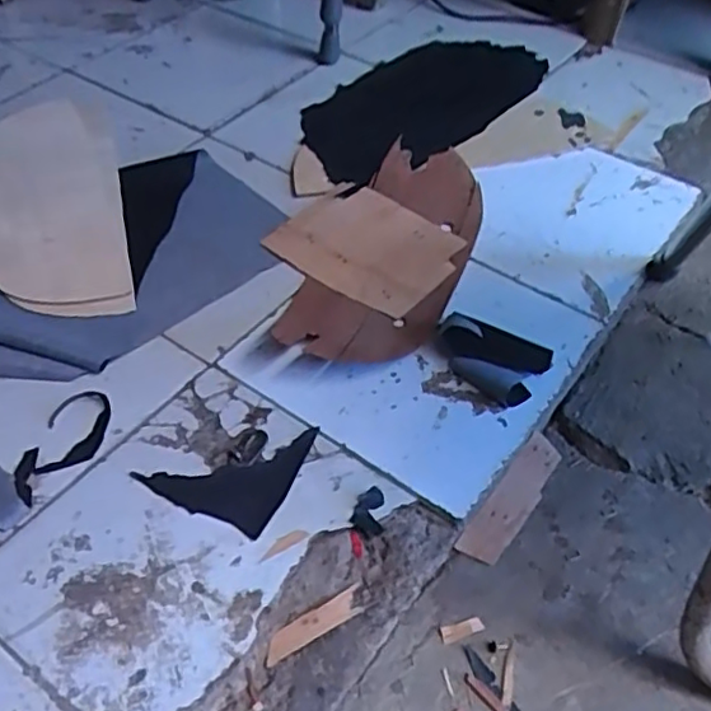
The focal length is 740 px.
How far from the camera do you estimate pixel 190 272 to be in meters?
0.838

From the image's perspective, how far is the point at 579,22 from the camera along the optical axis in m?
1.265

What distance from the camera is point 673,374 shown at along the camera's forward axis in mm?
757

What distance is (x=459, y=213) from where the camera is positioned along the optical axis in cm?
89.3

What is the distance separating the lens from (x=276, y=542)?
61.9 centimetres

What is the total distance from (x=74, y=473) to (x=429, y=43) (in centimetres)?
89.8

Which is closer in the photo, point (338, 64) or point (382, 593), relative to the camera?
point (382, 593)

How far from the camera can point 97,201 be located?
930 mm

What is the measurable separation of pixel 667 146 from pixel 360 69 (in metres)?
0.485

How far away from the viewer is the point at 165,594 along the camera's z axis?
0.592 meters

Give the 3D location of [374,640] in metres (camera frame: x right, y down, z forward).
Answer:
(0.015, 0.222, 0.581)

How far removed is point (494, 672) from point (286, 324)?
379mm

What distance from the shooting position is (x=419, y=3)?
134.7 cm

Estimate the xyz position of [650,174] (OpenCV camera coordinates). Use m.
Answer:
(0.385, -0.236, 0.964)

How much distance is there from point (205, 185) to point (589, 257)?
0.475 metres

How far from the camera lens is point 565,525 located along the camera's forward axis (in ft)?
2.106

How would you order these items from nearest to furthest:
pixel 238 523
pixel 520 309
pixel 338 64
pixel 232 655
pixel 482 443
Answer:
pixel 232 655 < pixel 238 523 < pixel 482 443 < pixel 520 309 < pixel 338 64

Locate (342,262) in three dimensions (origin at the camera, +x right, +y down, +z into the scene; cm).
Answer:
(-1.4, -10.5, 83.3)

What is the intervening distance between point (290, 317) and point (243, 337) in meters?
0.054

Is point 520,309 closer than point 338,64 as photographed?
Yes

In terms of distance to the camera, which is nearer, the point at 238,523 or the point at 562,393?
the point at 238,523

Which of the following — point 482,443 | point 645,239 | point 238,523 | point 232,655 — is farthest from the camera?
point 645,239

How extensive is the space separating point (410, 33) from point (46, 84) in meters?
0.576
